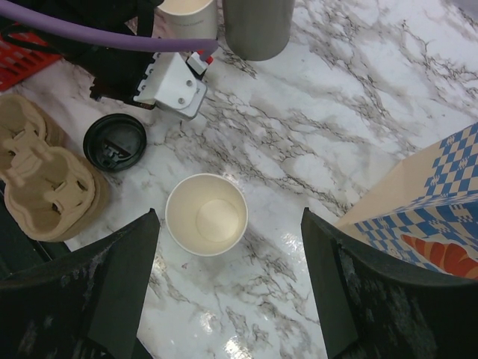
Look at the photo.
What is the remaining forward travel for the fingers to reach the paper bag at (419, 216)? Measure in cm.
2.7 cm ahead.
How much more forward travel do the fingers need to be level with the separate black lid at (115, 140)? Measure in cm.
The separate black lid at (115, 140): 25.2 cm.
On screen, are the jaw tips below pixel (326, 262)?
No.
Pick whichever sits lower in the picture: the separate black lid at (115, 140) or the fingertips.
The fingertips are lower in the picture.
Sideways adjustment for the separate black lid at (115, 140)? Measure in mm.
Probably 182 mm left.
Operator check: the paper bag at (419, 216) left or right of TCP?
Hmm, right.
